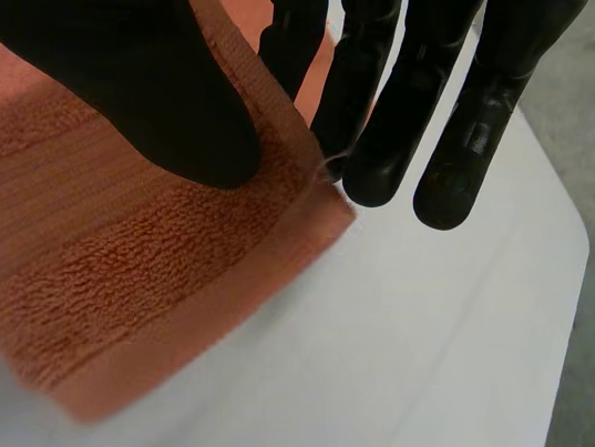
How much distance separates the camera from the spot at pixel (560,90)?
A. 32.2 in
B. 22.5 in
B. 22.5 in
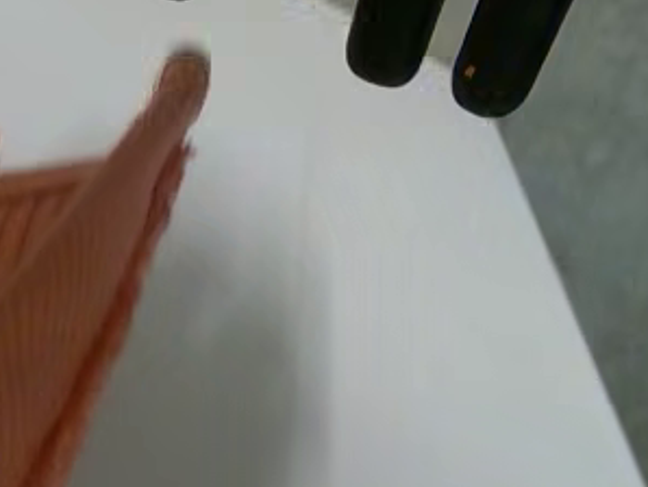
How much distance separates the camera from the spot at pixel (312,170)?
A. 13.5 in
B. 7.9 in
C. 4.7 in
A. 13.5 in
